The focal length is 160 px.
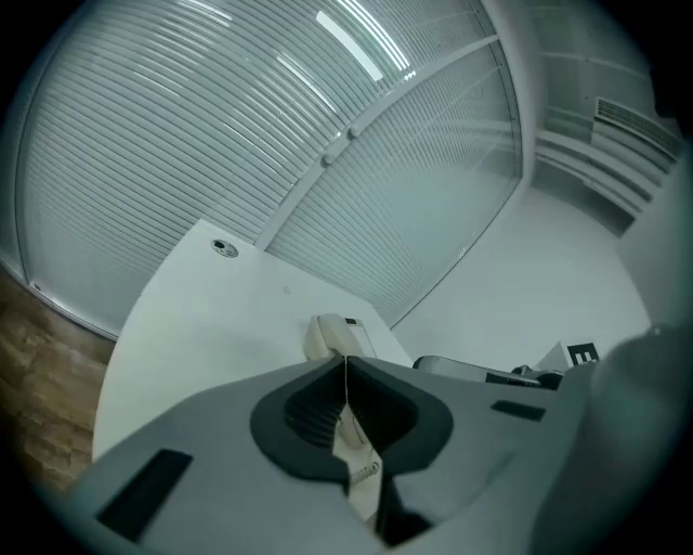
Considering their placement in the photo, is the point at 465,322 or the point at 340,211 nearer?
the point at 340,211

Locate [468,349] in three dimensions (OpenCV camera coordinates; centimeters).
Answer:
(77.5, 46.4, 85.7)

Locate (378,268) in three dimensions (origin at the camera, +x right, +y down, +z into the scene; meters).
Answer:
(0.149, -0.043, 0.770)

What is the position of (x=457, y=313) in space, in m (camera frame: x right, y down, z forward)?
(0.743, 0.247, 0.969)

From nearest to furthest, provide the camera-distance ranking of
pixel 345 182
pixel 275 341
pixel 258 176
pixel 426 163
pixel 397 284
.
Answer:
pixel 275 341 → pixel 258 176 → pixel 345 182 → pixel 426 163 → pixel 397 284

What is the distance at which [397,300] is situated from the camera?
1023mm

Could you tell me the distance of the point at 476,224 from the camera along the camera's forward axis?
0.934 m

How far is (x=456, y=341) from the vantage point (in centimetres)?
91.6

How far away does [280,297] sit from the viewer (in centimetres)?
36.5

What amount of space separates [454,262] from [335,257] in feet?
3.027

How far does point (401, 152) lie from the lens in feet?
1.567

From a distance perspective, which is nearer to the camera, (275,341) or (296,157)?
(275,341)

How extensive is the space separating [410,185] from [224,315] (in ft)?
2.324

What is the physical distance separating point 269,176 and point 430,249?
0.845m

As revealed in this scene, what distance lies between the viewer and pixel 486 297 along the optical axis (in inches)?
35.04

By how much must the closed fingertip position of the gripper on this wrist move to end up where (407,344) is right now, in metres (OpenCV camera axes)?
(0.427, 0.429, 0.980)

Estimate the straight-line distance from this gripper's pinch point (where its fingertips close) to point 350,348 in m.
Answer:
0.134

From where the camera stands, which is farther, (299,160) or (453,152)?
(453,152)

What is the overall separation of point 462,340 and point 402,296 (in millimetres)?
508

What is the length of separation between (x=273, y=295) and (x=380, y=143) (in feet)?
1.817

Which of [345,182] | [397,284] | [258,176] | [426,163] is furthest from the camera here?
[397,284]

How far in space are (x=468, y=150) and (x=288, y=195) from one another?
853mm

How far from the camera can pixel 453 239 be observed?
0.898 meters

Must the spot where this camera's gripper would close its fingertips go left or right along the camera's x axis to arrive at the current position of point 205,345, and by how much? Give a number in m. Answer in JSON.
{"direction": "left", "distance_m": 0.186}

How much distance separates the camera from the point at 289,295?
1.300ft

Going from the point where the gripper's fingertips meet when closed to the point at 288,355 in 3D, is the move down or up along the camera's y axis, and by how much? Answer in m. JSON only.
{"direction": "down", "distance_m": 0.077}

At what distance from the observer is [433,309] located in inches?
41.98
